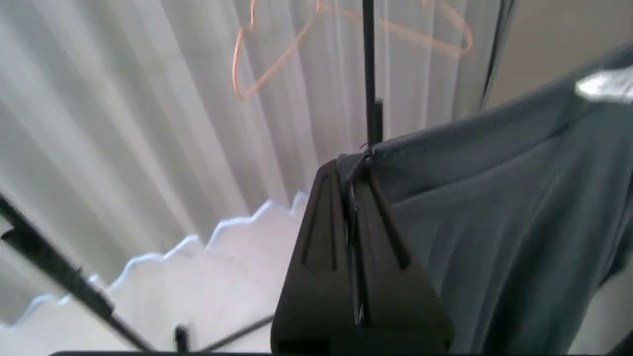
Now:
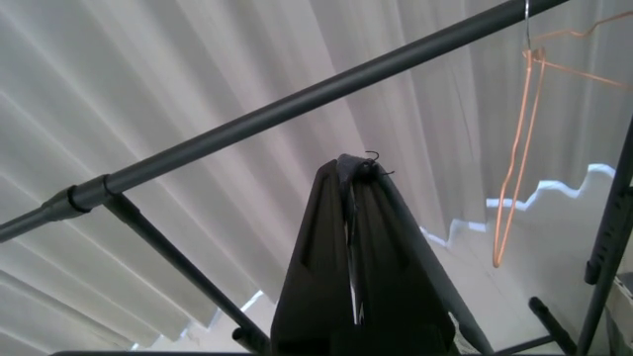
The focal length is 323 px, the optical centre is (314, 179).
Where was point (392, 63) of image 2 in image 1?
out of view
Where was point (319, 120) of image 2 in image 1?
[156, 74]
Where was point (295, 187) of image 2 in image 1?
[130, 146]
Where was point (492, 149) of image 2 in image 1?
[322, 124]
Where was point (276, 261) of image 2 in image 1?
[112, 237]
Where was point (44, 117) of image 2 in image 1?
out of view
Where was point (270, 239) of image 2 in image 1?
[103, 209]
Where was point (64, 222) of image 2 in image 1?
out of view
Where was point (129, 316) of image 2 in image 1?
out of view
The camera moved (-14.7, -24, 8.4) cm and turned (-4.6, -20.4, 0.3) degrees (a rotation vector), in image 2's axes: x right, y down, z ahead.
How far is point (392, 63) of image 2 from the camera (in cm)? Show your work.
Same point in image 1: out of view, so can't triangulate
Depth ≈ 32.2 cm
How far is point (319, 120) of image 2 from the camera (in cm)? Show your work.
Same point in image 1: (156, 74)
Lens distortion: small
With the camera's turn undone = (156, 74) rotated by (4.6, 20.4, -0.3) degrees = (279, 57)
Parallax in y = 57 - 120 = -63 px
Pixels from centre = 57 - 179 = -122 px
Depth = (focal length × move down - pixels from centre × move ahead) / parallax = (323 × (-24) - (-122) × 8.4) / (-63) = (-7752 - (-1024.8)) / (-63) = -6727.2 / (-63) = 106.8 cm
